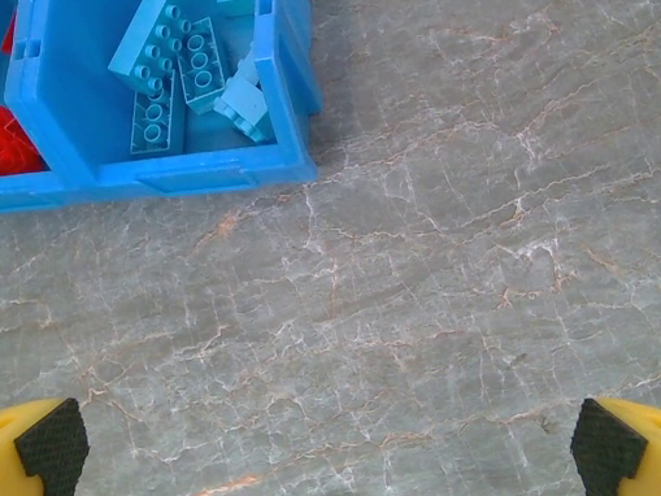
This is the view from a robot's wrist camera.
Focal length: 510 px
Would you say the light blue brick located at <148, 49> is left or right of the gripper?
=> left
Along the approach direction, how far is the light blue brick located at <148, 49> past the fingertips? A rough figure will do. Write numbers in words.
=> twenty-nine centimetres
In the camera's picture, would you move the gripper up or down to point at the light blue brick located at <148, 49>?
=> up
